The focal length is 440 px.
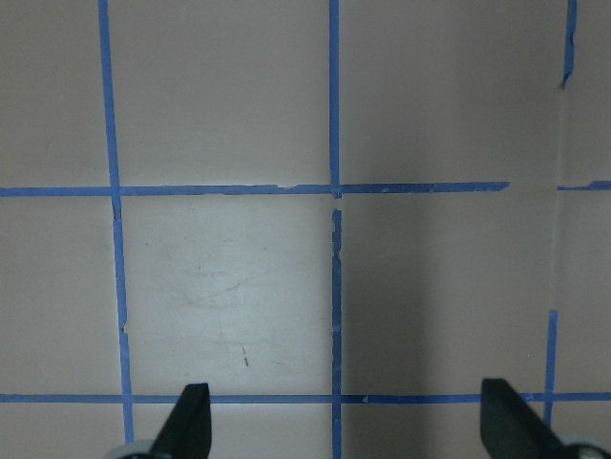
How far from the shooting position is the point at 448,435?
511mm

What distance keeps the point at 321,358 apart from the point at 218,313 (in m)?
0.127

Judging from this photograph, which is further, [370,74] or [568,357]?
[568,357]

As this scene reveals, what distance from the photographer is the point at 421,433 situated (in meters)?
0.511

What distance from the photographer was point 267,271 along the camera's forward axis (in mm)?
492

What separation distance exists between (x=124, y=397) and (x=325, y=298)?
0.850ft

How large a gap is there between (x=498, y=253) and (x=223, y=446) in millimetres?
382

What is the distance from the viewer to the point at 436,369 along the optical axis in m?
0.502

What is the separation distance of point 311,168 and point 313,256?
3.79 inches

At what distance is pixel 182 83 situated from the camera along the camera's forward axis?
469mm

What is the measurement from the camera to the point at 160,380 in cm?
50.8

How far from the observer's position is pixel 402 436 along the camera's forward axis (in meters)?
0.512

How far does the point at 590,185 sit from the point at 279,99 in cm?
34.6

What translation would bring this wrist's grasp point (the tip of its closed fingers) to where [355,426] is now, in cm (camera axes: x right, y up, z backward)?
(4.2, -16.8, -35.1)

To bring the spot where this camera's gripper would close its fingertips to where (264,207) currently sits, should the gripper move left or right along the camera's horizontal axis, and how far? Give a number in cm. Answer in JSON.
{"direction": "left", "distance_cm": 6.0}

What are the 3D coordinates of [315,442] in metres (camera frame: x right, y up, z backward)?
(0.009, -0.245, -0.514)

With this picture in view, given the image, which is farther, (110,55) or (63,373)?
(63,373)

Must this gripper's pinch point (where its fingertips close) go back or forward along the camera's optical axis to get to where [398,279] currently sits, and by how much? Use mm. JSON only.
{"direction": "forward", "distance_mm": 330}

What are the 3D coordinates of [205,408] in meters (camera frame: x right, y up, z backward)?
(-0.032, -0.056, -0.140)

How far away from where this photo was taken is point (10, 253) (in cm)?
49.4

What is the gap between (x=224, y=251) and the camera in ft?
1.607

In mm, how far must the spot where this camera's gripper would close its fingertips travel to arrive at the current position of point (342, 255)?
331

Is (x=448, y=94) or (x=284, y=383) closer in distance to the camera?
(x=448, y=94)

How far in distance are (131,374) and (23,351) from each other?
0.416 ft

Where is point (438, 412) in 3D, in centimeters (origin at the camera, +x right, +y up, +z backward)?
(15.0, -20.8, -50.8)
